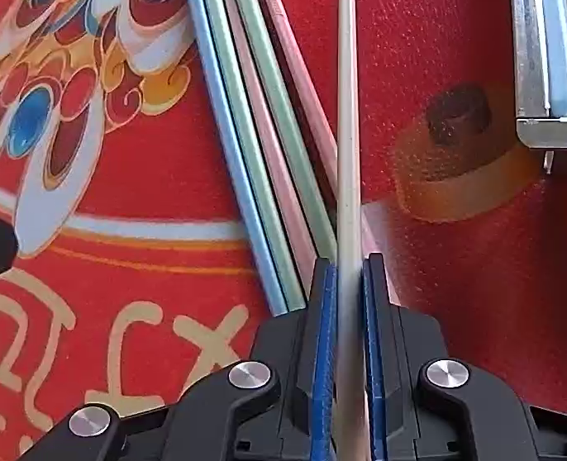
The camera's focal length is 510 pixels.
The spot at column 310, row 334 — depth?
That's 9.3 cm.
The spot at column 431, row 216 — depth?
That's 14.0 cm.
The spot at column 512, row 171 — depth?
That's 13.3 cm.
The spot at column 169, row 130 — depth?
That's 19.0 cm.
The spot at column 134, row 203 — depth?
That's 18.9 cm.
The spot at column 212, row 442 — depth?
That's 7.0 cm.
